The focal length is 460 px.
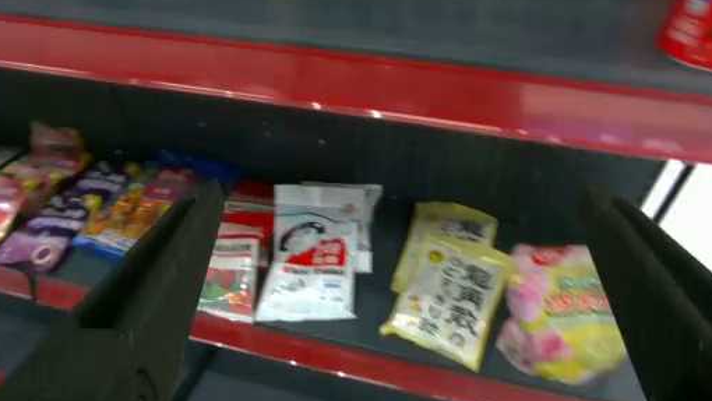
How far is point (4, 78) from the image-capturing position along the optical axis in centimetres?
85.3

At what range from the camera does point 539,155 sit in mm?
697

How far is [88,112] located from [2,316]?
0.649 m

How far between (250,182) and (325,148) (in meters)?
0.164

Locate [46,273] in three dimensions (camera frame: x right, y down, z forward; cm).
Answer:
(-48.0, 11.4, 70.9)

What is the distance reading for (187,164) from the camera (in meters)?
0.834

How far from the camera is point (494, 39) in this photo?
12.61 inches

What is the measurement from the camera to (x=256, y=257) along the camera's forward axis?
67.7 centimetres

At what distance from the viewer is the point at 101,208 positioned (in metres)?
0.770

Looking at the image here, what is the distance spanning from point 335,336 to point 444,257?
0.201 m

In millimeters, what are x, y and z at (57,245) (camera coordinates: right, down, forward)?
(-477, 72, 731)

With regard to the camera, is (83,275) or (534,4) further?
(83,275)

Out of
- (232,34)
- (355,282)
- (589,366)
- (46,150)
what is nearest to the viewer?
(232,34)

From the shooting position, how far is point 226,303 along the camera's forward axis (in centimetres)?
64.6

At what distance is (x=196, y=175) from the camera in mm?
817

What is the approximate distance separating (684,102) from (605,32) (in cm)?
8.8

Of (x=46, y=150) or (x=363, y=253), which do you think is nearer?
(x=363, y=253)

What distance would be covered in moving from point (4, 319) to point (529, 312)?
1236 mm

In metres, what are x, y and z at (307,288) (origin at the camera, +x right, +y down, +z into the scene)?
(-0.068, 0.127, 0.650)

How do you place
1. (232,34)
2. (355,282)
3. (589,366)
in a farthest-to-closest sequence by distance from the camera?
(355,282) → (589,366) → (232,34)

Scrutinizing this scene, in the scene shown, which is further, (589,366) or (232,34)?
(589,366)

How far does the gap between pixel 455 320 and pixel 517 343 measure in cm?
8.5

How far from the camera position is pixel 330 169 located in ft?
2.675
